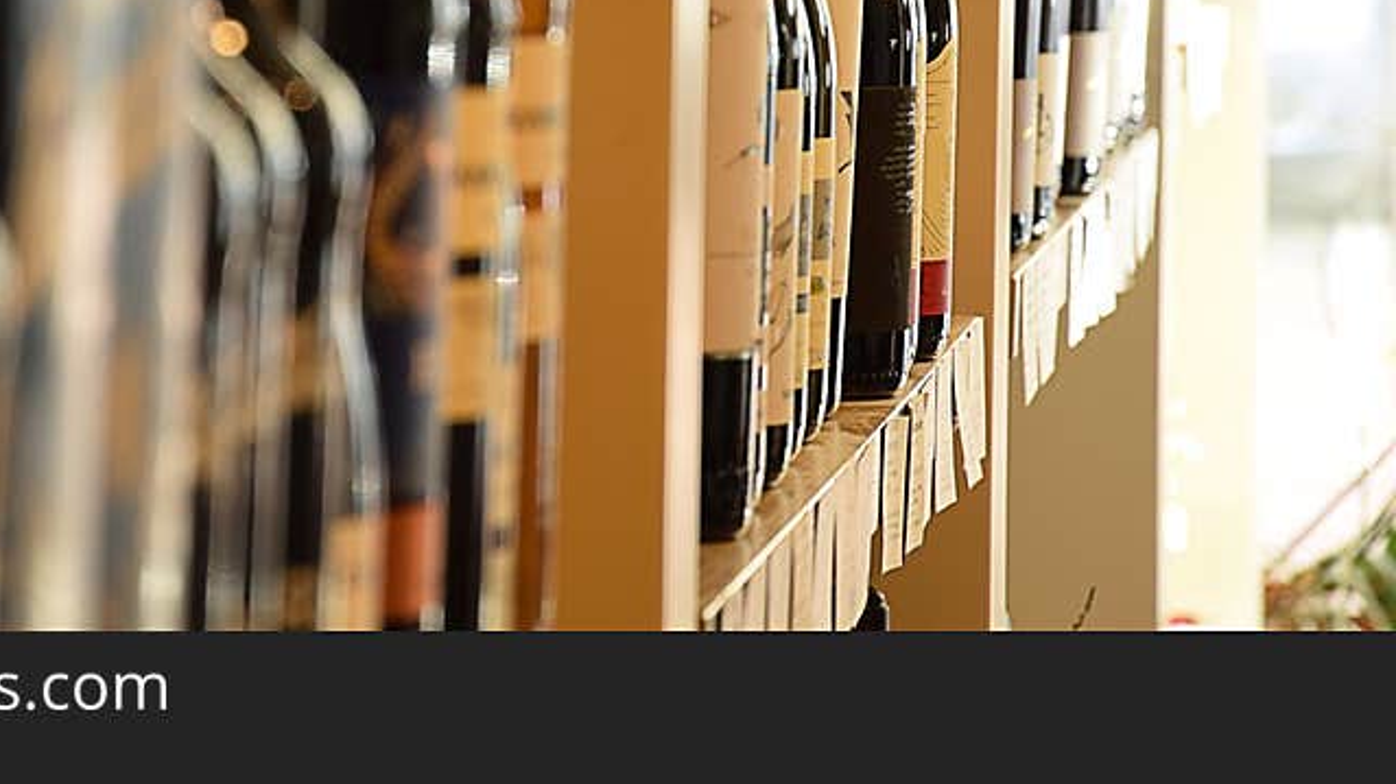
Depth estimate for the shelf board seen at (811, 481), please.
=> 66.6 inches.
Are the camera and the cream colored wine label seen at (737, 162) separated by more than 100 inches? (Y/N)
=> N.
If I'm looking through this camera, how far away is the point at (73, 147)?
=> 37.6 inches.
